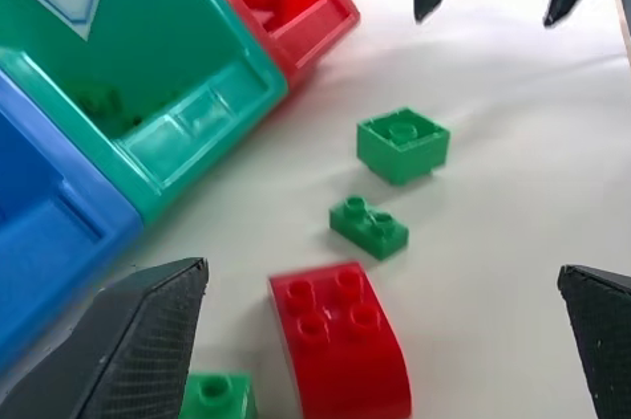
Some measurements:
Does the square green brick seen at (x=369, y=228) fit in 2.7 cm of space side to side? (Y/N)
Y.
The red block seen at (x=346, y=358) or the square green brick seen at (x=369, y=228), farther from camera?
square green brick
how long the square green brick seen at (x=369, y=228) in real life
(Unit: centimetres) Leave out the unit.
3.3
